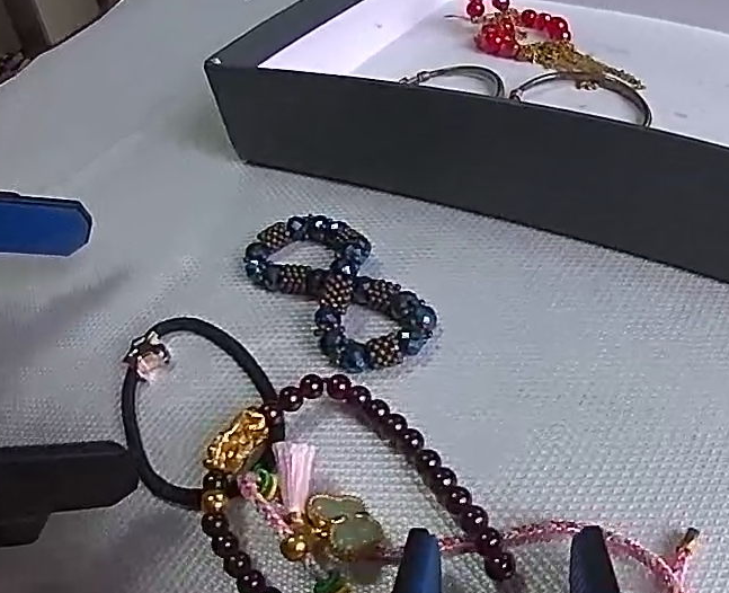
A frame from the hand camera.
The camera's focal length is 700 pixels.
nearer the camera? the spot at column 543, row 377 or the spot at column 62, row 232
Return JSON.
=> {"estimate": "spot at column 543, row 377"}
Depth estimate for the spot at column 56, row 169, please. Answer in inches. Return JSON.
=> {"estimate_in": 11.4}
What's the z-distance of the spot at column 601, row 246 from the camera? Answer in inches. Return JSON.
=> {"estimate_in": 7.1}
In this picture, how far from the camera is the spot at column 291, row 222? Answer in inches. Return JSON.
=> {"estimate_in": 8.1}
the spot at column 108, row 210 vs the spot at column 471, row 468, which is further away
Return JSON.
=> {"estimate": "spot at column 108, row 210"}
